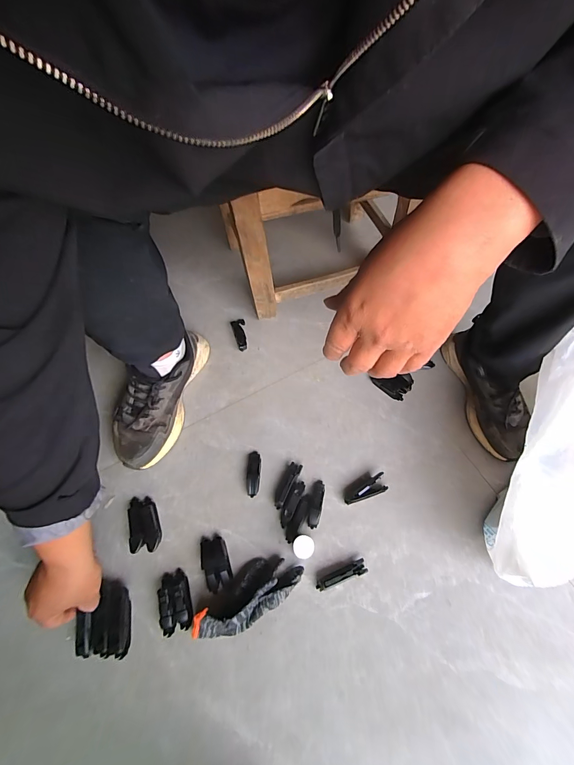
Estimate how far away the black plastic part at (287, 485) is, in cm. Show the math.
Edges: (298, 463), (275, 506)
Actual span ≈ 8.9 cm
Span in the image = sqrt((298 - 275)^2 + (506 - 463)^2) = 49 px
Focal length ≈ 330 px
Depth = focal length * actual span / span in the image = 330 * 8.9 / 49 = 59.9 cm
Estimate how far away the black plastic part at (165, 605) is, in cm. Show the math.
Edges: (164, 573), (168, 637)
Actual span ≈ 9.8 cm
Span in the image = sqrt((168 - 164)^2 + (637 - 573)^2) = 64 px
Depth = focal length * actual span / span in the image = 330 * 9.8 / 64 = 50.5 cm
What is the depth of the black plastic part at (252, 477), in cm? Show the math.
Edges: (254, 450), (250, 497)
Actual span ≈ 8.7 cm
Span in the image = sqrt((254 - 250)^2 + (497 - 450)^2) = 47 px
Depth = focal length * actual span / span in the image = 330 * 8.7 / 47 = 61.1 cm
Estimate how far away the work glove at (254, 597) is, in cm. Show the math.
Edges: (278, 555), (197, 639)
Actual span ≈ 17.6 cm
Span in the image = sqrt((278 - 197)^2 + (639 - 555)^2) = 117 px
Depth = focal length * actual span / span in the image = 330 * 17.6 / 117 = 49.6 cm
